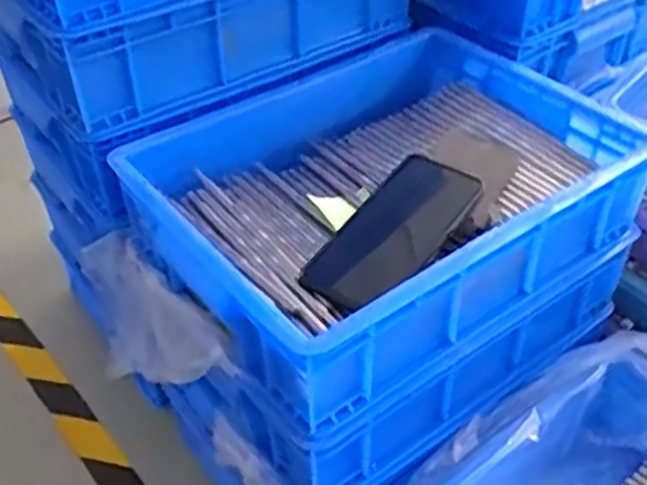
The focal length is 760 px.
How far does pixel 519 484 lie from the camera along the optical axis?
2.342ft

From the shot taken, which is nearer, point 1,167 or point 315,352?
point 315,352

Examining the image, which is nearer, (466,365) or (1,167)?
(466,365)

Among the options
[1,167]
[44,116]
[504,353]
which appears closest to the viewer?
[504,353]

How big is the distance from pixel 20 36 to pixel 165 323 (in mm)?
324

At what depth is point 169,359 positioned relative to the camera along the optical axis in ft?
2.266

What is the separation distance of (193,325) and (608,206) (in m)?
0.382

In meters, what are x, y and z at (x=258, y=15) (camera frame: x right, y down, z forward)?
(-0.063, -0.223, 0.748)

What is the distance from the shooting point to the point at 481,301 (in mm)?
634

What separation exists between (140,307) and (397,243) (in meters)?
0.248

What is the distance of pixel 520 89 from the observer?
0.787 meters

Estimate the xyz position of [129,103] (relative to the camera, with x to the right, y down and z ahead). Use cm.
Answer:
(-18.2, -13.1, 71.2)

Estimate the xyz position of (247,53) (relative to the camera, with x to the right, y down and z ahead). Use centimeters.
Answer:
(-7.6, -19.0, 76.1)

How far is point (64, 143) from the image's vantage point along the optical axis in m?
0.802

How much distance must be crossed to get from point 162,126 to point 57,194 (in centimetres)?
24.9

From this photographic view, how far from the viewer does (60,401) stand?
102.4cm

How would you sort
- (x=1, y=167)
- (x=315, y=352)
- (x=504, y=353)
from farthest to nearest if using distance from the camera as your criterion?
(x=1, y=167)
(x=504, y=353)
(x=315, y=352)

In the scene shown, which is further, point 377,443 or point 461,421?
point 461,421

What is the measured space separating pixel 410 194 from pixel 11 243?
0.994 meters

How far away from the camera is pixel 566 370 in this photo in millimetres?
730

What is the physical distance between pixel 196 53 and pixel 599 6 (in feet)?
1.558

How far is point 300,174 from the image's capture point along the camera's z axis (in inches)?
28.44

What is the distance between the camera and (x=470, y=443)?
0.693 m
